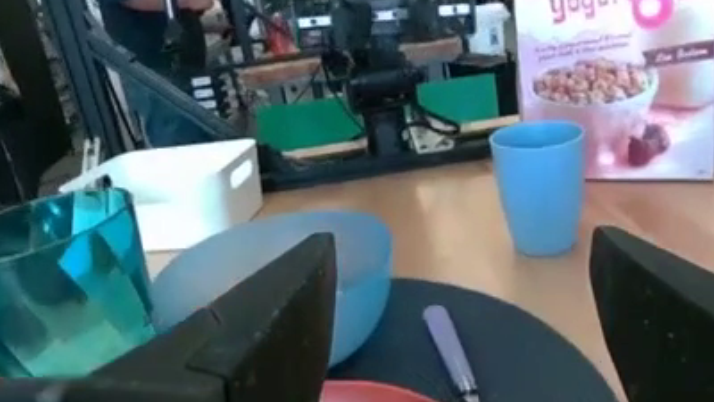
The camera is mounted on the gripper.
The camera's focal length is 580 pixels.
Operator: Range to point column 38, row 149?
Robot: 392.4 cm
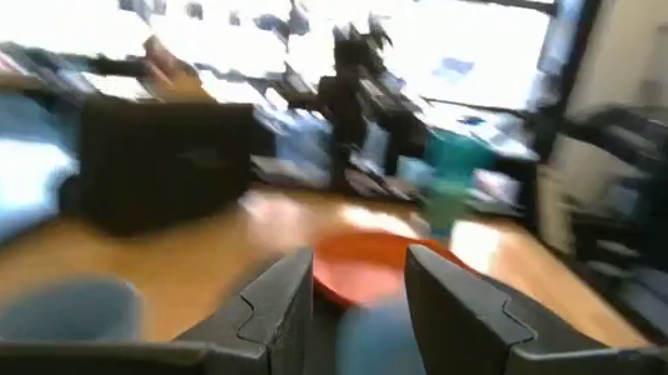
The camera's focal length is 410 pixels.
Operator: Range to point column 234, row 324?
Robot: 6.3 cm
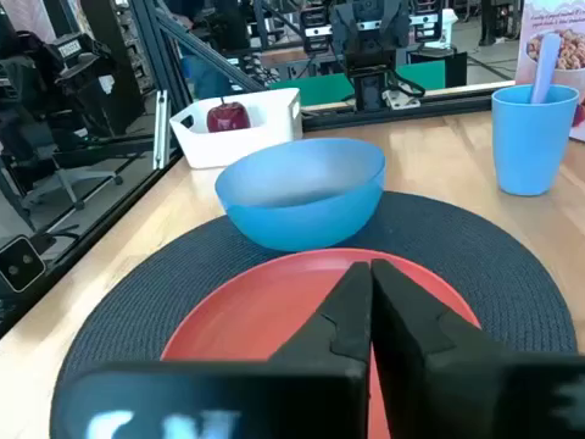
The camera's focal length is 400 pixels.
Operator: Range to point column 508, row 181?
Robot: 40.8 cm
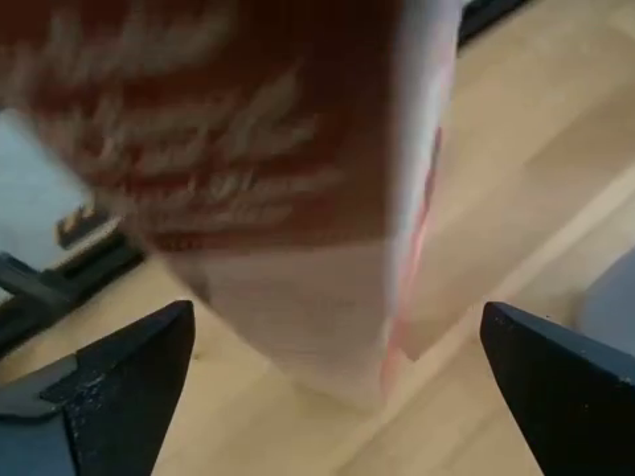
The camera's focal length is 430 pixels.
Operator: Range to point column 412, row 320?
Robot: 25.0 cm
